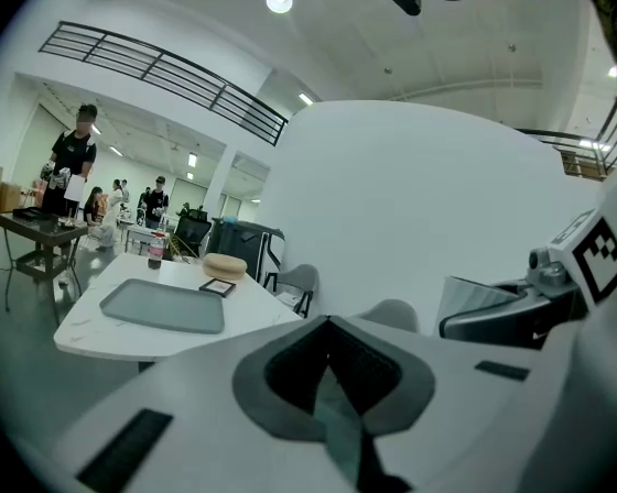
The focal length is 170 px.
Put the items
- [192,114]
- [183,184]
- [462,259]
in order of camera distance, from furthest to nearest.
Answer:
[183,184] → [192,114] → [462,259]

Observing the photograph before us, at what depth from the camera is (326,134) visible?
2.10 m

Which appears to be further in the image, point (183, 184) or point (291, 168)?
point (183, 184)

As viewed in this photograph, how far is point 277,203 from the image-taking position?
8.611 ft

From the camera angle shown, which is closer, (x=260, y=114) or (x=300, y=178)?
(x=300, y=178)

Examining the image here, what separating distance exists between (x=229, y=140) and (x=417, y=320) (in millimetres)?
3654

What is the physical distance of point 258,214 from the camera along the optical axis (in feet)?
10.06

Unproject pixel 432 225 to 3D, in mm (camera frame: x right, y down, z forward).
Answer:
(905, -149, 1023)

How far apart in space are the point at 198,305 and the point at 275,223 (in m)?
2.12

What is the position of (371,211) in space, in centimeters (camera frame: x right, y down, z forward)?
(56.8, -31.1, 140.7)

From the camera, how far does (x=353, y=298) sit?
138.9 cm

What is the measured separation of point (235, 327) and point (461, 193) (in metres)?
1.51

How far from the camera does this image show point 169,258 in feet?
4.90

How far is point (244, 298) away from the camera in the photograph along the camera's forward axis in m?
0.65

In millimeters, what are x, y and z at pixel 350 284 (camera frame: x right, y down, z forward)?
(372, 341, 1432)

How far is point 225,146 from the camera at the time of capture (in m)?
2.63

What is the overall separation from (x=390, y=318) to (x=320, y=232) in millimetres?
1116

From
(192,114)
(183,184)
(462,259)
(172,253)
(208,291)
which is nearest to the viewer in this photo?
(208,291)

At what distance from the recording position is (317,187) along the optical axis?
199.7cm

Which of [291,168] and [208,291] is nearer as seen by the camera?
[208,291]

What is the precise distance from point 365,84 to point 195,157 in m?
4.82

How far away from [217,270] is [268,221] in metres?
2.02

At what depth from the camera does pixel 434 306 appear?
93.3 cm
